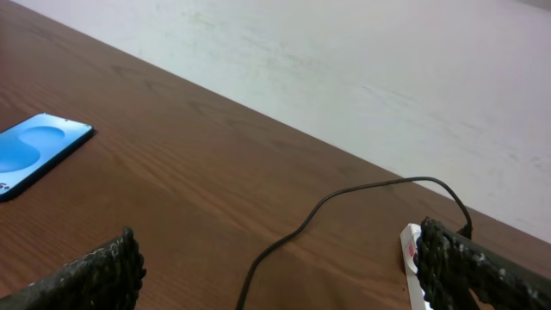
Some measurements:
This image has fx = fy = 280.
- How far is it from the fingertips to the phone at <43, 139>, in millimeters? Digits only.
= 371
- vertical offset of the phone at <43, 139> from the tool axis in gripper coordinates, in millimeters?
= down 52
